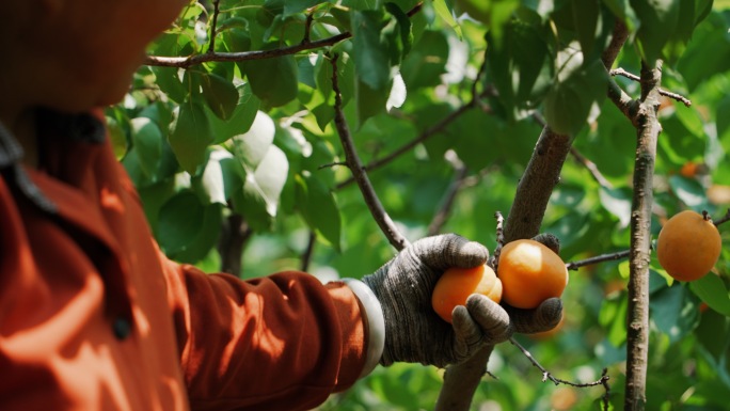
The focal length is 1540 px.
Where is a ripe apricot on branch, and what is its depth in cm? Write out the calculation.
Location: (530, 273)
Edges: (500, 255), (561, 293)
Size in pixels = sqrt((561 - 500)**2 + (293 - 255)**2) = 72 px
Real size ~ 5.9 cm
Distance from the camera = focal length * real size / size in pixels = 1540 * 5.9 / 72 = 126.2 cm
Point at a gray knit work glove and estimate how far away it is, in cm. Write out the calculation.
Location: (421, 317)
Edges: (363, 281), (553, 326)
Size in pixels = sqrt((553 - 363)**2 + (326 - 281)**2) = 195 px
Real size ~ 17.0 cm
Distance from the camera = focal length * real size / size in pixels = 1540 * 17.0 / 195 = 134.3 cm
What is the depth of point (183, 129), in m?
1.339
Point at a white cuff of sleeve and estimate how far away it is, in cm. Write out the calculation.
Location: (370, 323)
Edges: (361, 281), (374, 368)
Size in pixels = sqrt((374 - 361)**2 + (368 - 281)**2) = 88 px
Real size ~ 7.7 cm
Distance from the camera = focal length * real size / size in pixels = 1540 * 7.7 / 88 = 134.8 cm
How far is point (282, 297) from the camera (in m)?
1.288
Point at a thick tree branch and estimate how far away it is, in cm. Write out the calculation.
Location: (361, 170)
Edges: (331, 59), (397, 249)
Size in pixels = sqrt((397 - 331)**2 + (249 - 59)**2) = 201 px
Real size ~ 18.5 cm
Distance from the camera = focal length * real size / size in pixels = 1540 * 18.5 / 201 = 141.7 cm
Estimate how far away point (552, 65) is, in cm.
108.9
